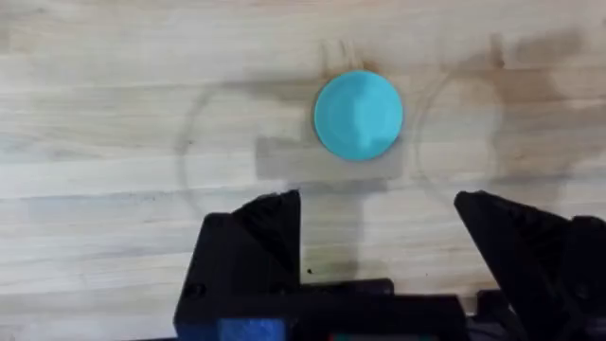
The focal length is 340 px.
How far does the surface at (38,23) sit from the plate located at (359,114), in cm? Approximately 41.2 cm.
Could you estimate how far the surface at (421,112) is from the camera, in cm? Approximately 45.8 cm.
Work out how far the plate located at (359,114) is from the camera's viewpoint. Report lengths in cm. Approximately 45.0 cm.
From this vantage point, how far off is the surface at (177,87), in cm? Approximately 44.0 cm.
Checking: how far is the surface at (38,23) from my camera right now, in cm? Approximately 42.1 cm.
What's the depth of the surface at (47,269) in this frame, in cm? Approximately 47.8 cm.
